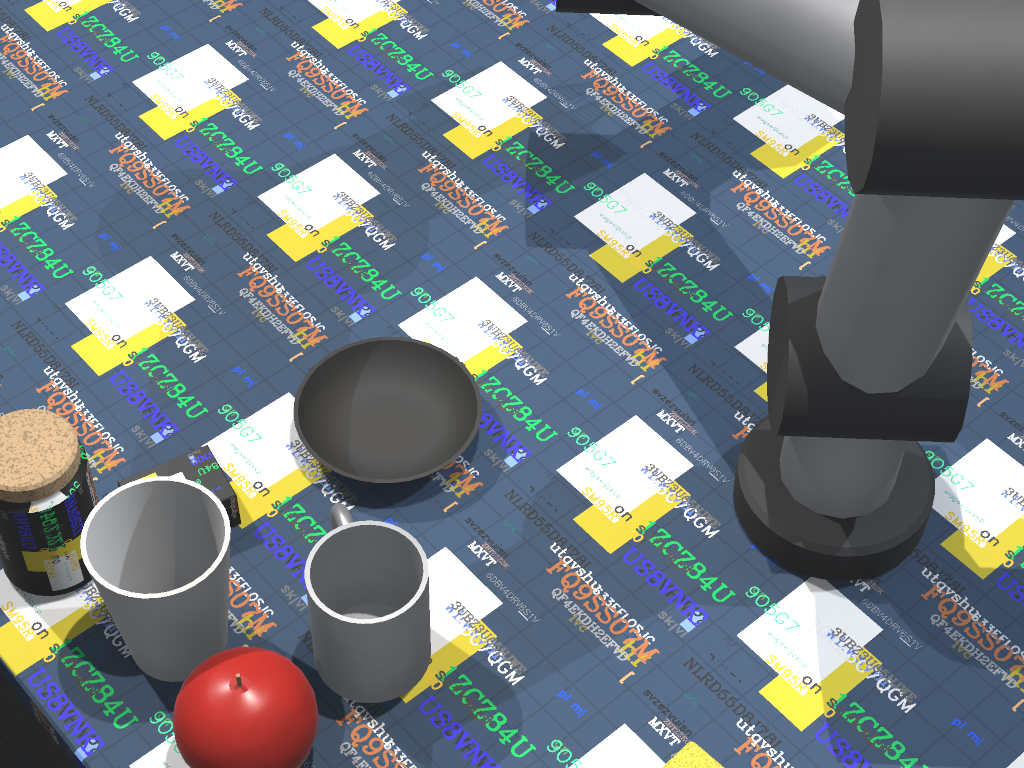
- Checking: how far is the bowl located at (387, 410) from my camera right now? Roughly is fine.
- 1254 mm.
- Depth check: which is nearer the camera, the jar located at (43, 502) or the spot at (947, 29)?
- The spot at (947, 29).
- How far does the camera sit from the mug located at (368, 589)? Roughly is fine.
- 1143 mm.
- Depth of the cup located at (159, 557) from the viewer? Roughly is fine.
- 1125 mm.
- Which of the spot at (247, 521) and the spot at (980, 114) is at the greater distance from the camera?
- The spot at (247, 521).
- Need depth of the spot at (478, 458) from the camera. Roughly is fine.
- 1235 mm.
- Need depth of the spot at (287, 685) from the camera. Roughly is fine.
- 1043 mm.
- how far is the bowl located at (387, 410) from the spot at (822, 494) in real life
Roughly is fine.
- 299 mm.
